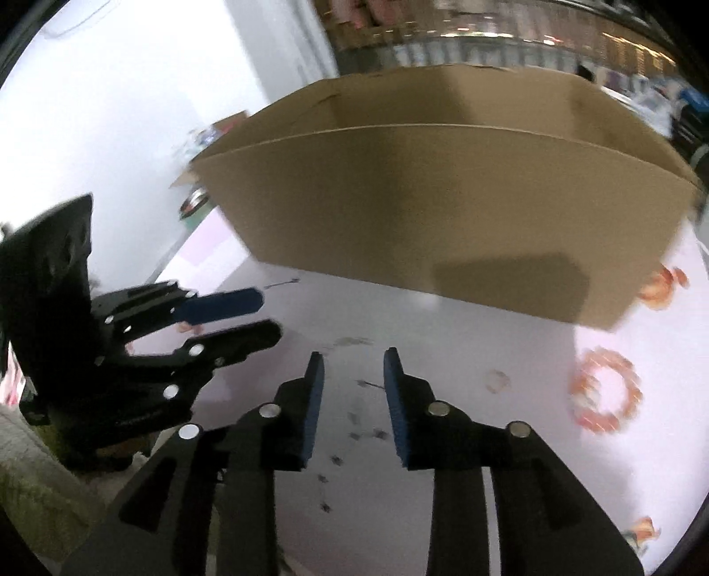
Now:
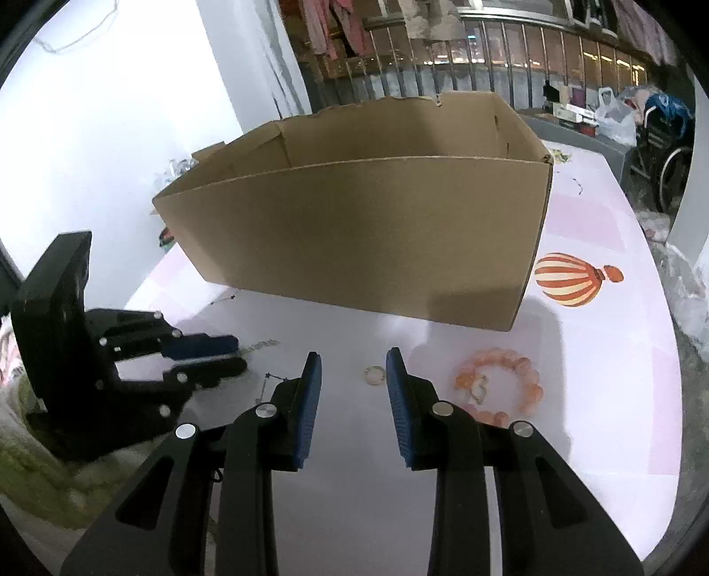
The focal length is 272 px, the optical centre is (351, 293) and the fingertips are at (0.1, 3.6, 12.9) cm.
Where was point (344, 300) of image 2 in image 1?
[416, 283]
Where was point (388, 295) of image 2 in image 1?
[467, 280]
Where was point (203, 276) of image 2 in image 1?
[251, 252]
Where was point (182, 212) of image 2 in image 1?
[227, 174]
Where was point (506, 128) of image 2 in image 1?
[599, 114]
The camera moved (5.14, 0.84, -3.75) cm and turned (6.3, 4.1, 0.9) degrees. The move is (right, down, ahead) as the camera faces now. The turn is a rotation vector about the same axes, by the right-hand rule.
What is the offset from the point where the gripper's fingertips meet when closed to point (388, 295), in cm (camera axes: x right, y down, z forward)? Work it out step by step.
Same point in image 1: (467, 280)
Lens distortion: too large to triangulate
Depth by eye ≈ 16.9 cm
Right of the camera = (x - centre x) × depth / focal length = (388 - 351) × 16.9 / 272 = 2.3 cm
Down from the camera = (y - centre y) × depth / focal length = (295 - 293) × 16.9 / 272 = 0.1 cm
Offset = (right, down, depth) - fingertips = (2.3, 0.1, 16.9) - (0.1, 3.6, 12.9) = (2.2, -3.5, 4.0) cm
Between the fingers? no
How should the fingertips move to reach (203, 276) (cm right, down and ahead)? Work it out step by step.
Same point in image 1: (251, 252)
Lens distortion: too large to triangulate
Depth by eye ≈ 26.6 cm
Right of the camera ≈ -16.2 cm
Down from the camera ≈ -1.9 cm
Offset = (right, down, depth) - fingertips = (-16.2, -1.9, 26.6) - (0.1, 3.6, 12.9) = (-16.3, -5.5, 13.7) cm
Between the fingers? no
